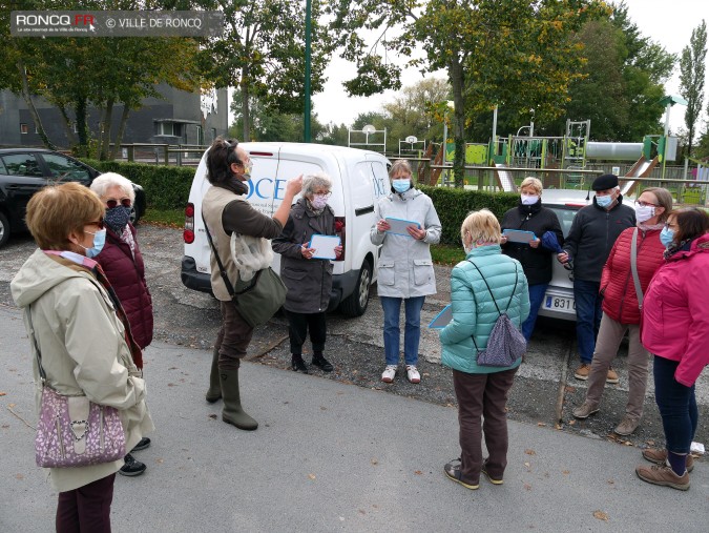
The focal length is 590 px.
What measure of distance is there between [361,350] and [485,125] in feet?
172

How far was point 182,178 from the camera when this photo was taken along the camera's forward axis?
13797 millimetres

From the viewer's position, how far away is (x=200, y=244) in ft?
20.2

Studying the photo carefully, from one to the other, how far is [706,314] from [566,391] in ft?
6.67

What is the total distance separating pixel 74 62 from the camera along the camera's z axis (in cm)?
1565

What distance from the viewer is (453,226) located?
11.0 m

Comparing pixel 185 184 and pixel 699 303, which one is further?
pixel 185 184

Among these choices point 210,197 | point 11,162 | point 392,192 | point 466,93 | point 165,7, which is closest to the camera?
point 210,197

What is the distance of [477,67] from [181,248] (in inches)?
268

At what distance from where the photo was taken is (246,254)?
384 cm

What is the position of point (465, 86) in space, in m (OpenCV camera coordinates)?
(2.54, -4.10, 13.54)

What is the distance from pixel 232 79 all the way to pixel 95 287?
15590 mm

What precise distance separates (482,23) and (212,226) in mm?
9737

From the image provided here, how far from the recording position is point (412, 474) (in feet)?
11.9

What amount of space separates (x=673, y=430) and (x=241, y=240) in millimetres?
2845

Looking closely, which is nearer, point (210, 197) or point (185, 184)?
point (210, 197)

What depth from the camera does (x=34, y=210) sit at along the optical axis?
86.1 inches

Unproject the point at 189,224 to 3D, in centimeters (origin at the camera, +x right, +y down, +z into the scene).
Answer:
(-174, -44, 625)

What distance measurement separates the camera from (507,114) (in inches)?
1880

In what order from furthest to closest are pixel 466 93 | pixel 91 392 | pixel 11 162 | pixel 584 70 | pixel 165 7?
pixel 584 70 > pixel 165 7 > pixel 466 93 > pixel 11 162 > pixel 91 392

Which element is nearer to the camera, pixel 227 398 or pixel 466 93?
pixel 227 398

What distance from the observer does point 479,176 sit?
11914mm

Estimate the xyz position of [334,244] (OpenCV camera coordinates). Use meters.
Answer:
(-0.16, -0.18, 4.86)
